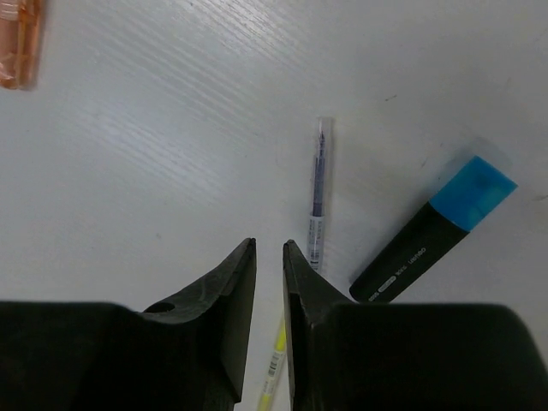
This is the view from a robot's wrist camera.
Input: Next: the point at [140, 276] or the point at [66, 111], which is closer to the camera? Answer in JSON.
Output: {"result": "point at [66, 111]"}
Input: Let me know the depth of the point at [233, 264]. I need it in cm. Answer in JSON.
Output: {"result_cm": 10.9}
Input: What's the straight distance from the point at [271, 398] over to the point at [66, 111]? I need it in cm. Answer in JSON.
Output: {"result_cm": 24.9}
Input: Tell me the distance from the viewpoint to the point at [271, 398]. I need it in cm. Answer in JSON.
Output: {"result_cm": 26.5}
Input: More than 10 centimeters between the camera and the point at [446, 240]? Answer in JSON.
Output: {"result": true}
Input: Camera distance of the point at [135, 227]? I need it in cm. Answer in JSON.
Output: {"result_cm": 21.6}
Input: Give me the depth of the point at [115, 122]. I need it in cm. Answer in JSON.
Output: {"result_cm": 18.9}
